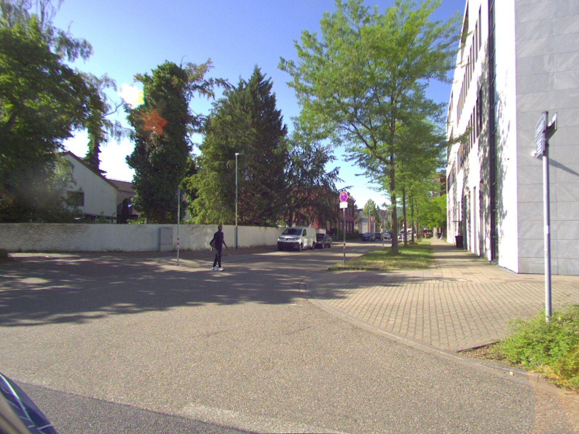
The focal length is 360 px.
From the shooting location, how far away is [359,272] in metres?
13.4

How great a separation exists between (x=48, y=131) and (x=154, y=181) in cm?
854

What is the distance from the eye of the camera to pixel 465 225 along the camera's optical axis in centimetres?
2901

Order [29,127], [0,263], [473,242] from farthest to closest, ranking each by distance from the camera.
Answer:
[473,242] → [0,263] → [29,127]

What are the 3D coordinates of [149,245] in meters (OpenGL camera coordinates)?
(-8.28, -1.62, -21.77)

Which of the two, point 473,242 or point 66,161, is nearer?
point 473,242

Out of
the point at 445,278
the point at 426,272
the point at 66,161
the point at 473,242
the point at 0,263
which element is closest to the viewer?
the point at 445,278

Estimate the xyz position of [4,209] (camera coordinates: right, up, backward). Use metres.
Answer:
(-15.87, 0.43, -20.72)

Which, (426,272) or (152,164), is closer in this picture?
(426,272)

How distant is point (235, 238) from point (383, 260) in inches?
521

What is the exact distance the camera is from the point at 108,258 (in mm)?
17931

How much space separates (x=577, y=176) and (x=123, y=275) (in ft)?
51.1

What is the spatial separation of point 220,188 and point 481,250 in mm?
19572

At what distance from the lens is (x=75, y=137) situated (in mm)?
14617

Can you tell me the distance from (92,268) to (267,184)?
24.0 metres

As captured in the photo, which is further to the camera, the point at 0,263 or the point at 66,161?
the point at 66,161

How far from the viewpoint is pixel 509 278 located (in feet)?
34.3

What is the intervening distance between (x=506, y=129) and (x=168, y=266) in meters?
14.6

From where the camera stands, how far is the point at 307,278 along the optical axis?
12.3m

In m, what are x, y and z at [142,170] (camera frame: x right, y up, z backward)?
(-9.22, 2.82, -23.02)

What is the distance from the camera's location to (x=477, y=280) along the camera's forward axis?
33.5ft

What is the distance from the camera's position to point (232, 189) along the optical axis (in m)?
29.7

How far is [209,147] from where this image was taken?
30.3 metres
